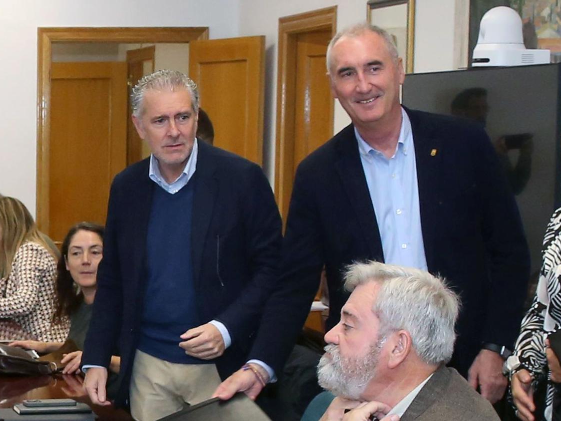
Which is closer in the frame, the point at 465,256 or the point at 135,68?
the point at 465,256

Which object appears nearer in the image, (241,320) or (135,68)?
(241,320)

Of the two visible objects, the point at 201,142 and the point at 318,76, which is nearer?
the point at 201,142

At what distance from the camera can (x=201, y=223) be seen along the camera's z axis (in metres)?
2.63

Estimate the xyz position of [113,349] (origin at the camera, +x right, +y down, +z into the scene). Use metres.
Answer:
(-0.51, 0.42, 2.90)

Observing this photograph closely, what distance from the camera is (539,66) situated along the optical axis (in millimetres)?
3175

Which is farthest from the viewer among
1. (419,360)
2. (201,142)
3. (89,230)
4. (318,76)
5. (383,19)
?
(318,76)

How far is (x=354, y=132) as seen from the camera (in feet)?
7.99

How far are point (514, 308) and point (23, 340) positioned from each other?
7.92 feet

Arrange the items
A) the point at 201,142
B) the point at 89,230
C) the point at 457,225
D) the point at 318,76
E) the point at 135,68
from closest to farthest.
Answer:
the point at 457,225
the point at 201,142
the point at 89,230
the point at 318,76
the point at 135,68

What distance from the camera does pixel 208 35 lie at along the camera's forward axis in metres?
7.35

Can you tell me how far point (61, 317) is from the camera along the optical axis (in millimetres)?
4050

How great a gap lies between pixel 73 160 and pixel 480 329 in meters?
6.78

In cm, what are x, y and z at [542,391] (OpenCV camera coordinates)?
(66, 46, 240)

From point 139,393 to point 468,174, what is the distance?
1133 mm

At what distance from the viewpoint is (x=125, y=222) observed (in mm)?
2740

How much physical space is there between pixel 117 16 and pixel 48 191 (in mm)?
1447

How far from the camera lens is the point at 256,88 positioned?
655 centimetres

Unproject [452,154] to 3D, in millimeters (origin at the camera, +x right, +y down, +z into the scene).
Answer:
(420, -137, 2331)

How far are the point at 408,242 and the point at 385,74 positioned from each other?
0.41 metres

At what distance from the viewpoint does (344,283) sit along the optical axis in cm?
230

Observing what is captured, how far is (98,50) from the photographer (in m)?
9.04

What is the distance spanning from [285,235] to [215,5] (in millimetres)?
5131
